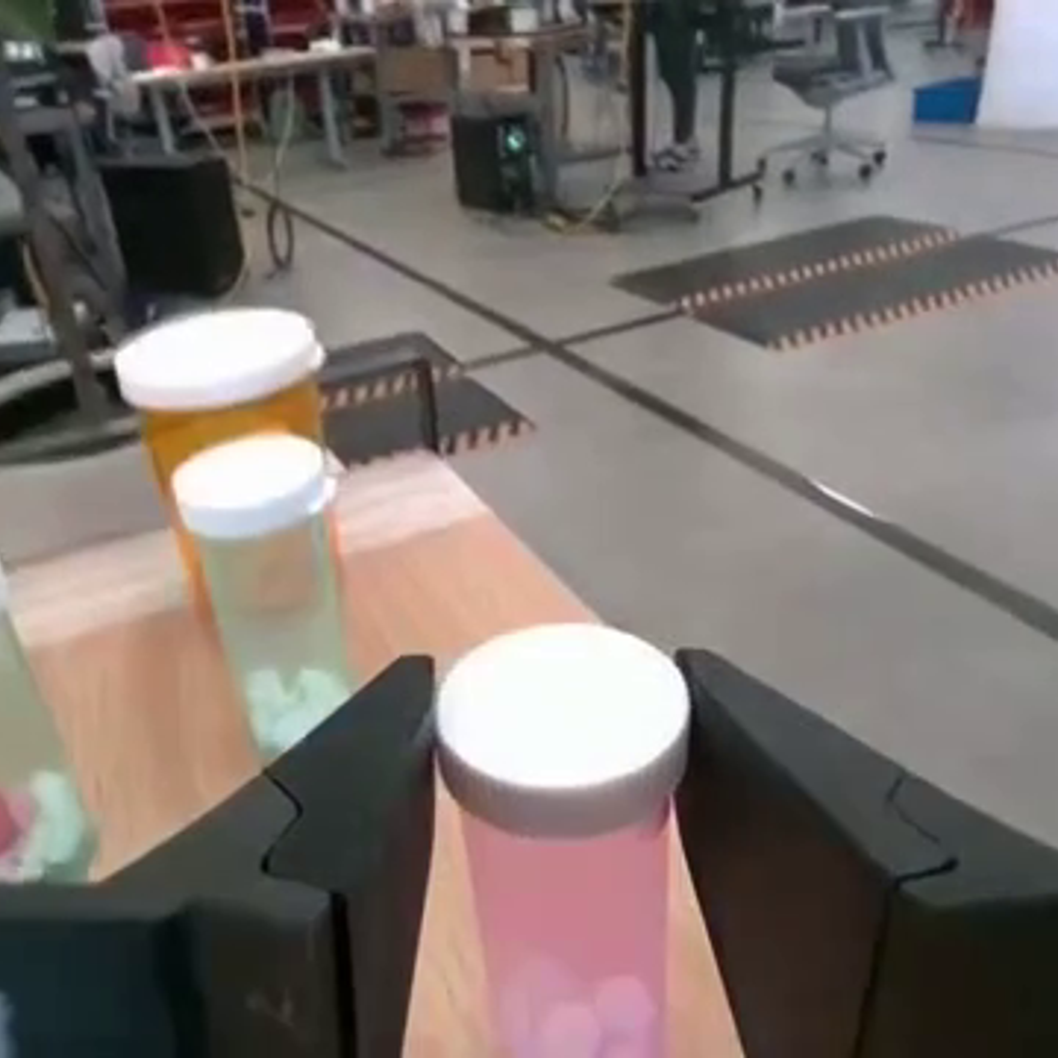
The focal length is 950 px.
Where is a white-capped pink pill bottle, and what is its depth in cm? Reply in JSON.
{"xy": [559, 718], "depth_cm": 9.2}
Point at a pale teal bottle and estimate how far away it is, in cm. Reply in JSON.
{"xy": [254, 489], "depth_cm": 16.7}
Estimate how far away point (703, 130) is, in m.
4.800
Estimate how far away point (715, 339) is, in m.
3.142
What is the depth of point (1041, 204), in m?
4.024
